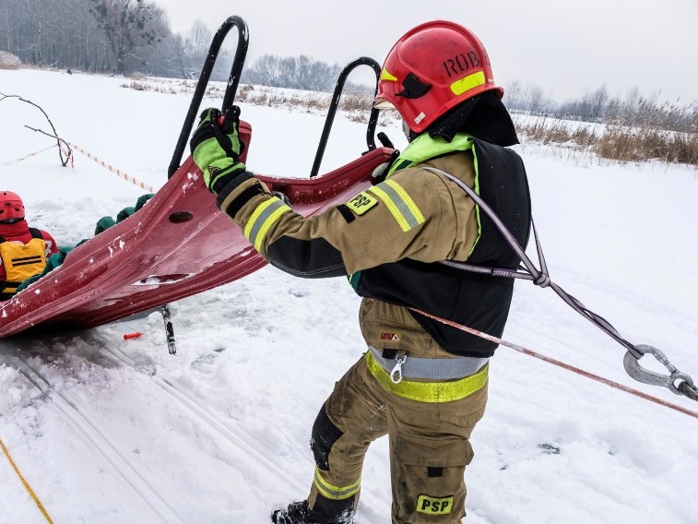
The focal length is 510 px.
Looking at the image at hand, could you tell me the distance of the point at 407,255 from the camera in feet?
4.49

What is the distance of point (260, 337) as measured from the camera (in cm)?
371

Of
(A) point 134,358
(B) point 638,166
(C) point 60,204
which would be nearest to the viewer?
(A) point 134,358

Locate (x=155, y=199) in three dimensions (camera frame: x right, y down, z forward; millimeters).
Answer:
(-749, -241, 1976)

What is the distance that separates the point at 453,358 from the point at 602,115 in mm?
12862

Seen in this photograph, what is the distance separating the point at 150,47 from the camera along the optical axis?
2508 inches

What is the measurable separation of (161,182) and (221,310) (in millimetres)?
4798

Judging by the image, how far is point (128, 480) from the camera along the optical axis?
236 centimetres

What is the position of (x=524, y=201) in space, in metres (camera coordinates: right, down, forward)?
(0.53, -0.18, 1.55)

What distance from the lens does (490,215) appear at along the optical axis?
4.51ft

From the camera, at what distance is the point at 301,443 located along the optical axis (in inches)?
108

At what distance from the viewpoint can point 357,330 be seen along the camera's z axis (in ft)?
12.6

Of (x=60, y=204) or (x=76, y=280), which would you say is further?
(x=60, y=204)

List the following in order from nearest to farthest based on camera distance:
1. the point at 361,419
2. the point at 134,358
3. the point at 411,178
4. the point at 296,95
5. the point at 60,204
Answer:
1. the point at 411,178
2. the point at 361,419
3. the point at 134,358
4. the point at 60,204
5. the point at 296,95

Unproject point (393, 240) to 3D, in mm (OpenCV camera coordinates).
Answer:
(114, -56, 1314)

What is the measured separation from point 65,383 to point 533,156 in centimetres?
968

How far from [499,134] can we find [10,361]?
3.14 metres

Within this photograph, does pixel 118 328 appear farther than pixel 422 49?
Yes

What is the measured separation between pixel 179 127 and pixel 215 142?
1212cm

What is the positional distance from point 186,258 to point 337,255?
139cm

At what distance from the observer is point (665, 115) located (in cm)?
1062

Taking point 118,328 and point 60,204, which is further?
point 60,204

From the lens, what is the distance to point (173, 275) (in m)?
2.90
